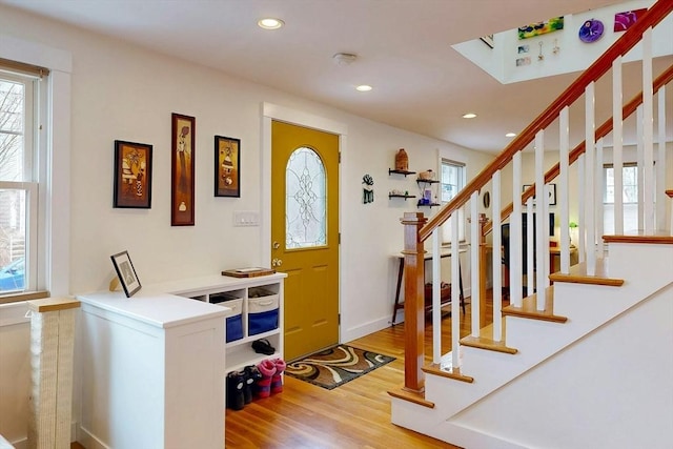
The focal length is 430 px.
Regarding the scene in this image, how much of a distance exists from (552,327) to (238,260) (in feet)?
7.11

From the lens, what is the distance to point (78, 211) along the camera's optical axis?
241cm

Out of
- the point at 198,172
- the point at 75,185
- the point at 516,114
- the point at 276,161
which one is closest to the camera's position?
the point at 75,185

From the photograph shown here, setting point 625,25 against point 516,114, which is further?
point 516,114

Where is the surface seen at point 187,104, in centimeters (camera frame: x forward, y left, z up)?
(292, 101, 81)

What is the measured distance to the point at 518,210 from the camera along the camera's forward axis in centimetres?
218

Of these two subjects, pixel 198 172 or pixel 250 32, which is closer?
pixel 250 32

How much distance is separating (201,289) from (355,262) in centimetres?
206

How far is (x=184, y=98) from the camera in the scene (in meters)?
2.90

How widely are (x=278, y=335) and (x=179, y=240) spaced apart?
100cm

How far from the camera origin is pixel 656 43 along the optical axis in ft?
9.09

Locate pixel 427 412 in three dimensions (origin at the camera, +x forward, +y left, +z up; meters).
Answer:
(2.44, -0.52, -1.07)

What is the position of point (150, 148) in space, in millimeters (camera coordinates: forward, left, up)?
(2707, 1171, 478)

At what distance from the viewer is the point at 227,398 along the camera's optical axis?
9.25ft

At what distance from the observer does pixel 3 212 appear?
2.22 metres

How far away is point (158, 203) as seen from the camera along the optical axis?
2.77 m

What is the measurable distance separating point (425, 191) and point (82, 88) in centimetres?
405

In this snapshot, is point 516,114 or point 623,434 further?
point 516,114

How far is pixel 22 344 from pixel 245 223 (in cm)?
155

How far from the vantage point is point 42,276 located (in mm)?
2324

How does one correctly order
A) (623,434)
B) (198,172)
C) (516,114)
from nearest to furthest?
(623,434) → (198,172) → (516,114)

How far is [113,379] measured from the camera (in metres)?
2.18

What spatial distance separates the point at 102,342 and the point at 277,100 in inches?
86.3
